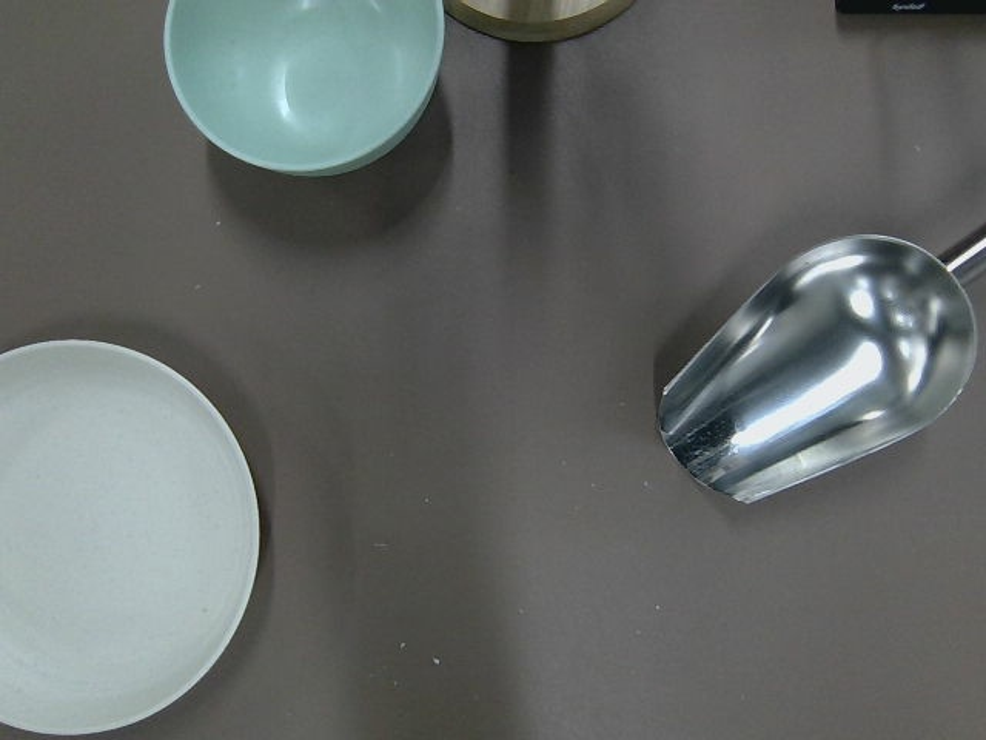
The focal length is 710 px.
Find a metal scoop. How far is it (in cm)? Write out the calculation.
Pixel: (818, 372)
Edge pixels: (793, 259), (874, 452)
Size in the image = sqrt((874 - 793)^2 + (452 - 259)^2) = 209 px
Actual size ≈ 10.1 cm
Distance from the camera = focal length * actual size / size in the image = 710 * 10.1 / 209 = 34.3 cm
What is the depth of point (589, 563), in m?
0.368
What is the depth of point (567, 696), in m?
0.365
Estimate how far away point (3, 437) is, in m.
0.382
